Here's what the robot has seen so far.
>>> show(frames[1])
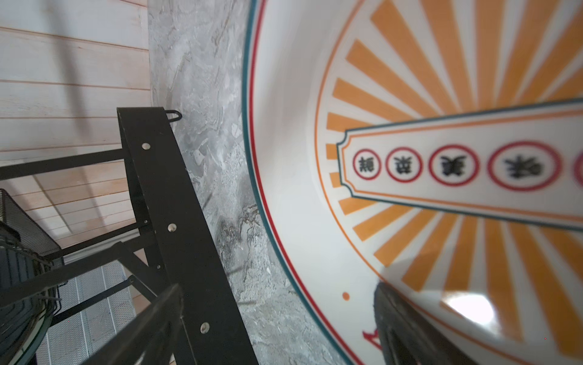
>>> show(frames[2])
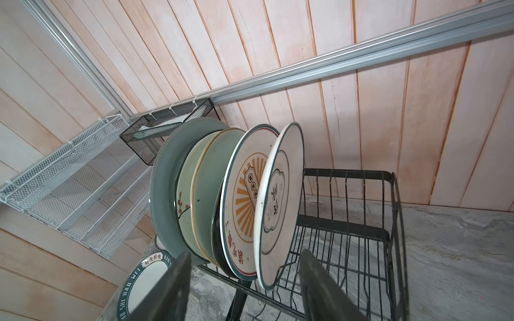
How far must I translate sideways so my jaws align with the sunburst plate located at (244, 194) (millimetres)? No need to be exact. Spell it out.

Two millimetres to the right.

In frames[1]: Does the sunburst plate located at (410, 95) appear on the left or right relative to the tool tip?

Right.

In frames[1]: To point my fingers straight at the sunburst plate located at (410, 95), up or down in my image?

Up.

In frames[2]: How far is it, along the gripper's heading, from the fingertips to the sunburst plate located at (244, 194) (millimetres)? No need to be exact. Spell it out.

One hundred twenty-three millimetres.

